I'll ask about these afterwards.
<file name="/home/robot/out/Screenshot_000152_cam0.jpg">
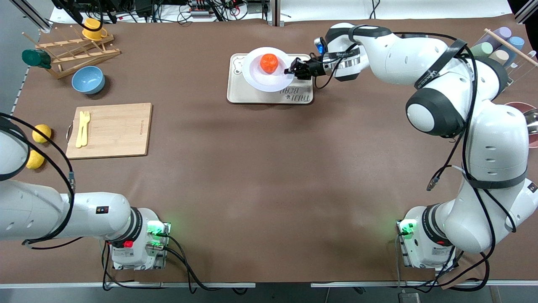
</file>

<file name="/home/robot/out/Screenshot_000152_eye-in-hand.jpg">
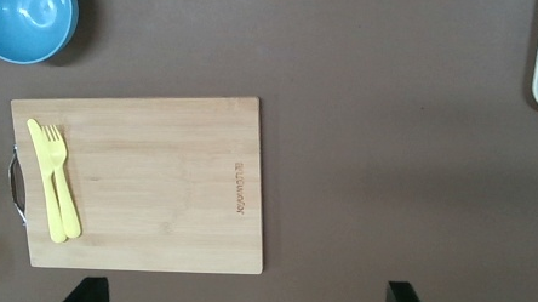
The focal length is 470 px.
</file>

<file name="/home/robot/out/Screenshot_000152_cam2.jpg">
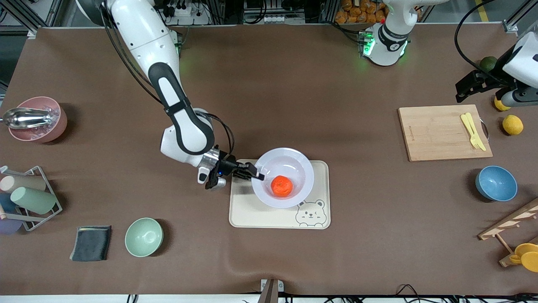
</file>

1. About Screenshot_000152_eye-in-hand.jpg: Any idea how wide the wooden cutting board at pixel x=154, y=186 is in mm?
~327 mm.
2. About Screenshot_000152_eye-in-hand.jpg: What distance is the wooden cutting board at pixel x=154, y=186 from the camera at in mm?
~622 mm.
